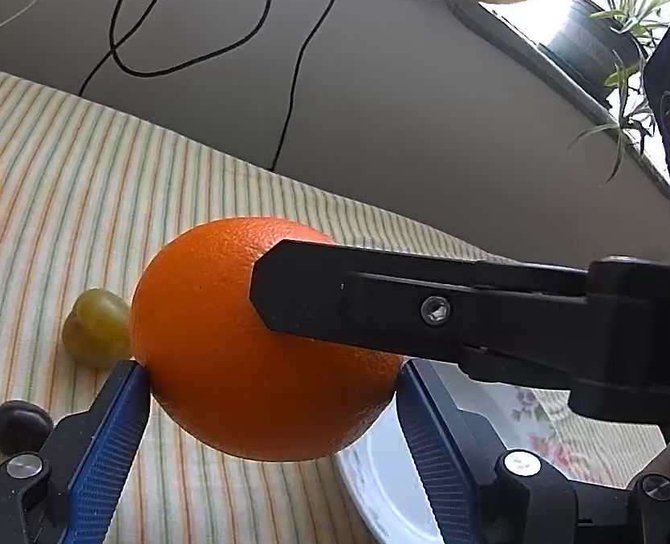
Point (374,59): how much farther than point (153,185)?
185mm.

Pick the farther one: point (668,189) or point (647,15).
Point (668,189).

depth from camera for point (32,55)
359mm.

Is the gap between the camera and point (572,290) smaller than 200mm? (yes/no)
Yes.

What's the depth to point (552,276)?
71mm.

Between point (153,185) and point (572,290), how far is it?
260mm.

